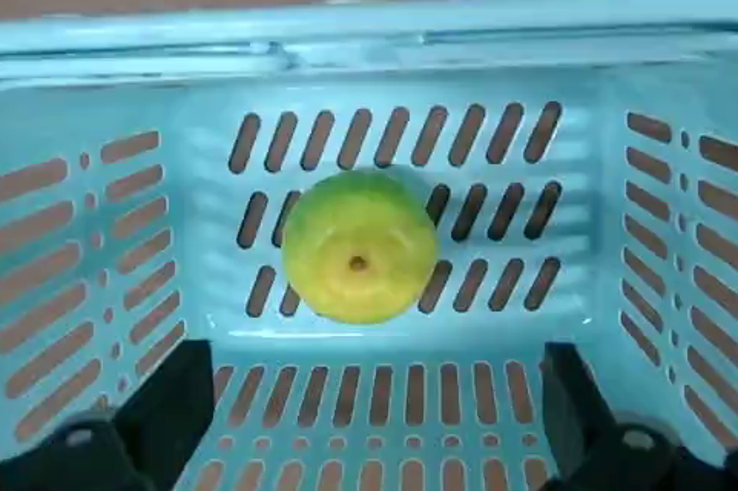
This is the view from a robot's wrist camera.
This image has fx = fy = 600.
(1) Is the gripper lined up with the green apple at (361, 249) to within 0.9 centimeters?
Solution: no
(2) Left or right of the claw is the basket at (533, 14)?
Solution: right
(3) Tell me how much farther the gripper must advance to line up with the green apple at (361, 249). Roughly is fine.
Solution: 0.14 meters
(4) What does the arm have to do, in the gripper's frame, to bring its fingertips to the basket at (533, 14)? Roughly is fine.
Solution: right by 0.04 meters, up by 0.09 meters, forward by 0.01 meters
